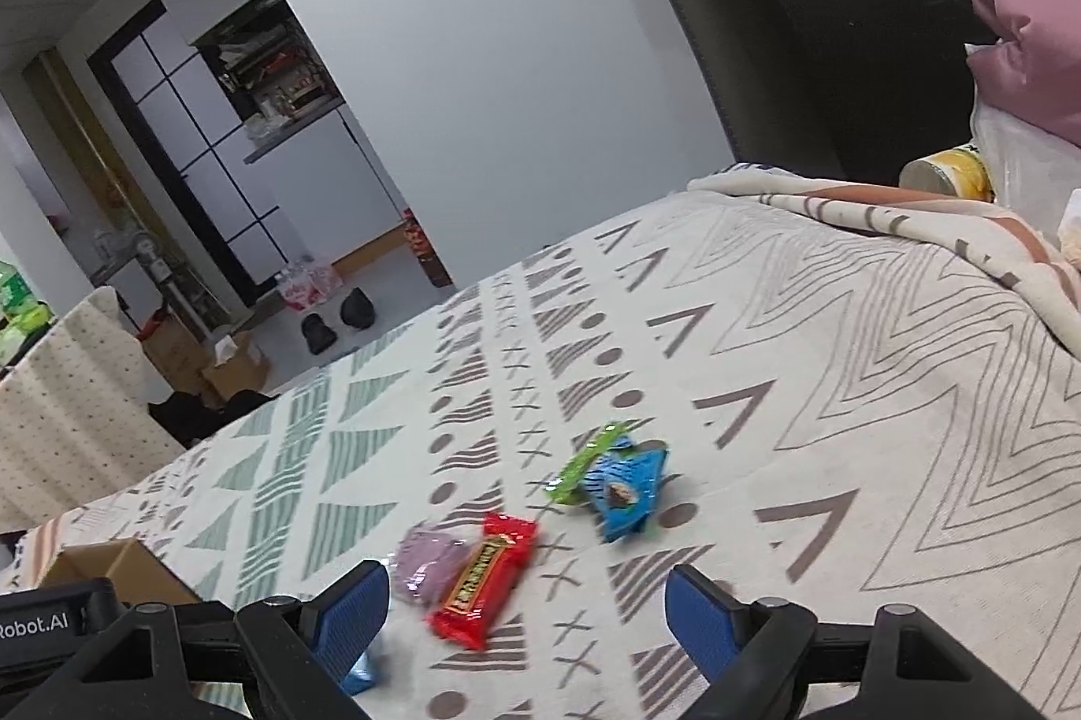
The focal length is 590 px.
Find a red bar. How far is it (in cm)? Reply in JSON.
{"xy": [485, 579], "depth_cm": 27.0}
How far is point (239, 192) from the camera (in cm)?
284.0
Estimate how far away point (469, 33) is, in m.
1.15
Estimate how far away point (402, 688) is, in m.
0.25
